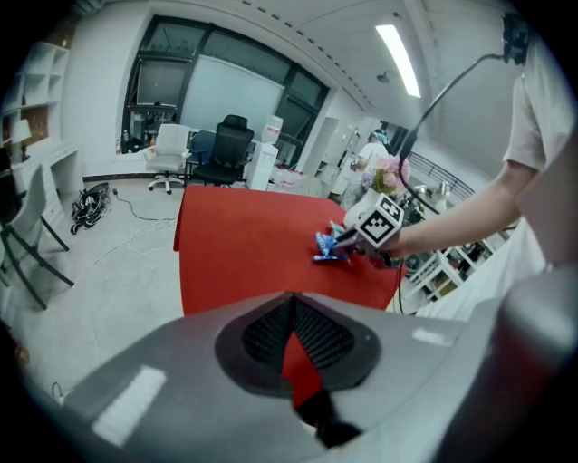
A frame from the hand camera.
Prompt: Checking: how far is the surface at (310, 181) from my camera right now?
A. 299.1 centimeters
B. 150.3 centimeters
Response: A

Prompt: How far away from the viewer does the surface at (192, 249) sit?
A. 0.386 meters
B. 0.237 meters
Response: B

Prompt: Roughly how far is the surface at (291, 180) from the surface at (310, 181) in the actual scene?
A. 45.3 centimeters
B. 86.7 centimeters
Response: A

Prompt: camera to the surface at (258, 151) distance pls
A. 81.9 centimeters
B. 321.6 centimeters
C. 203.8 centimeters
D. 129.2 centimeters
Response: C

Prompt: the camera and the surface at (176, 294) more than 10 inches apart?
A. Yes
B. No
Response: A

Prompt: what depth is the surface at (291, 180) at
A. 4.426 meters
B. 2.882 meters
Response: B

